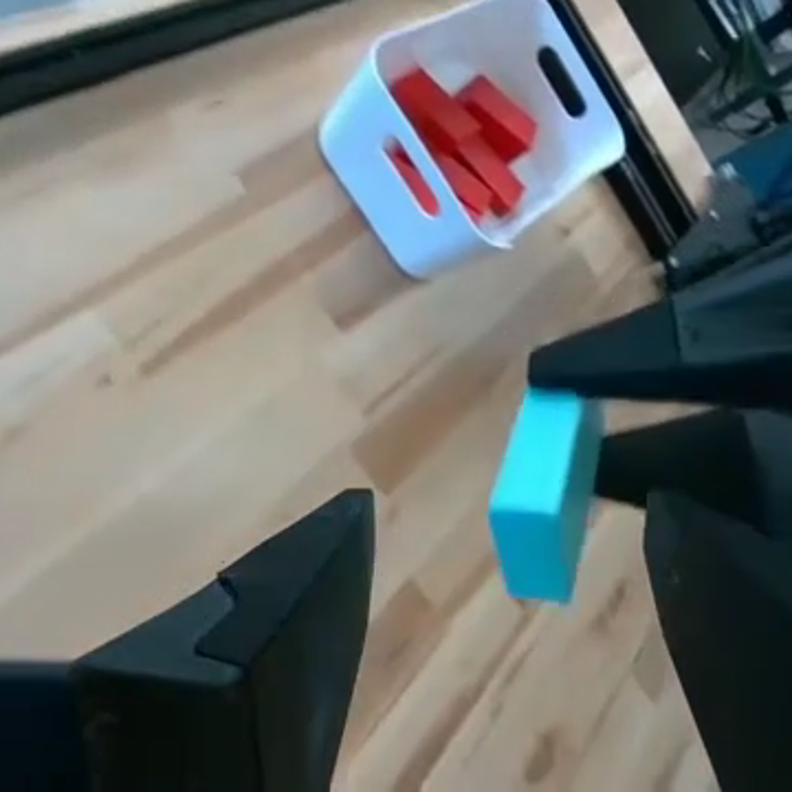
How far must I push the gripper forward so the fingertips line up with the white tray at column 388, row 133?
Answer:
The fingertips would come level with the white tray after a forward move of 34.4cm.
Does the white tray lie left or right of the jaws?
Answer:
In this image, the white tray sits on the gripper's left.
how much up/down does the arm need to go, in the end effector's frame, to face the white tray straight on
Answer:
The up/down move of the end effector in its own frame that lines it up with the white tray is 6.2cm up.
